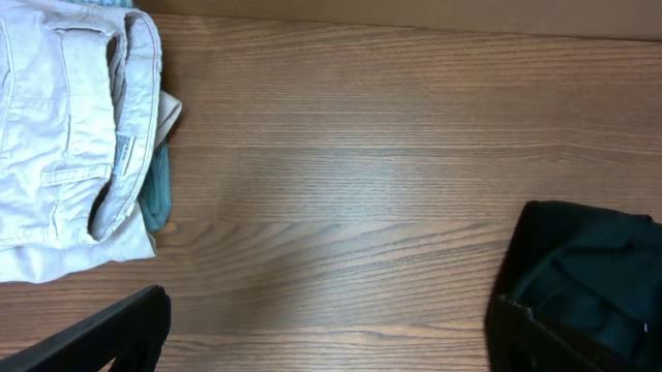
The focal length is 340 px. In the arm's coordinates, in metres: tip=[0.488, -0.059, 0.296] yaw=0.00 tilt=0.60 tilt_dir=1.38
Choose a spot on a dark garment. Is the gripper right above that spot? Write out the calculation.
Dark garment: at (580, 274)
Where the gripper would land: (297, 249)
Gap right in the picture ≈ 0.317 m
Gap up in the picture ≈ -0.025 m
Picture right, in the arm's axes = (cos(yaw), sin(yaw)) = (cos(0.00), sin(0.00)) = (1.000, 0.000)
Picture up, in the arm's axes = (-sin(yaw), cos(yaw)) = (0.000, 1.000)
Move = gap right × picture right + gap up × picture up = 0.317 × (1.000, 0.000) + (-0.025) × (0.000, 1.000) = (0.317, -0.025) m
New position = tip + move = (0.488, -0.059) + (0.317, -0.025) = (0.805, -0.084) m
Length of the move = √(0.317² + (-0.025)²) = 0.318 m
Lined up (within 0.02 m)? 0.318 ≥ 0.02, so no
